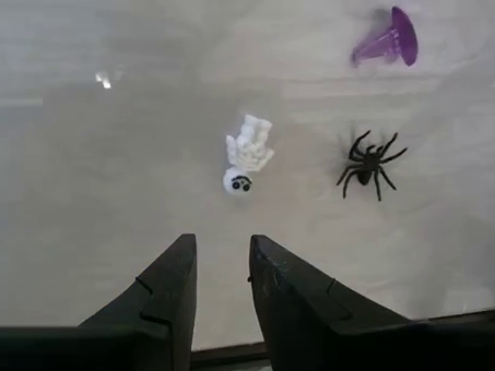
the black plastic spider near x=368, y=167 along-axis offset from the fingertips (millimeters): 65
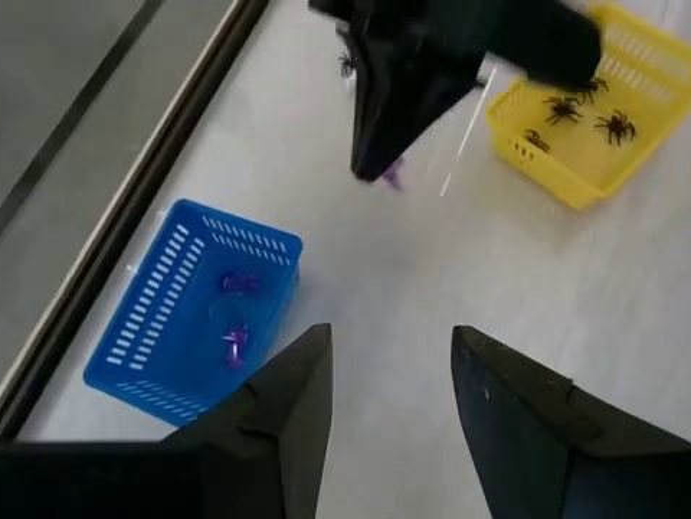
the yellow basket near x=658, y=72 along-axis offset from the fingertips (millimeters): 317
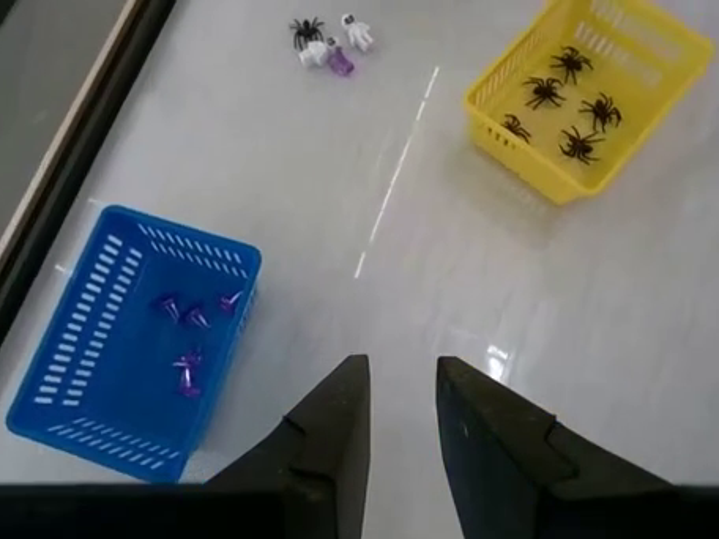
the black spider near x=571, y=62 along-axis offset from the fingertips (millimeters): 351
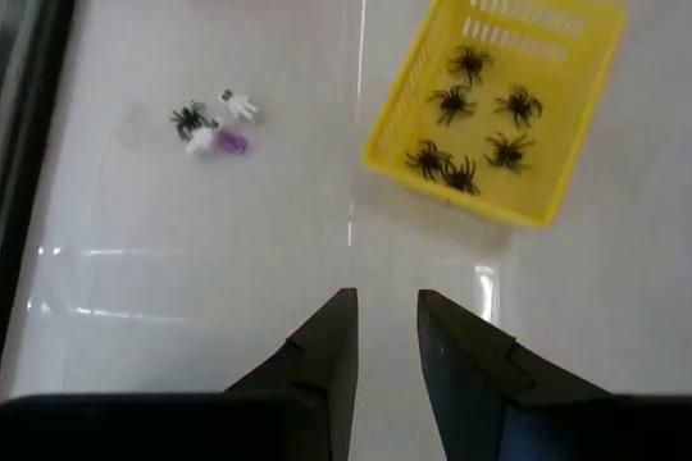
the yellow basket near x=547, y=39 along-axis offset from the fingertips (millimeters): 213
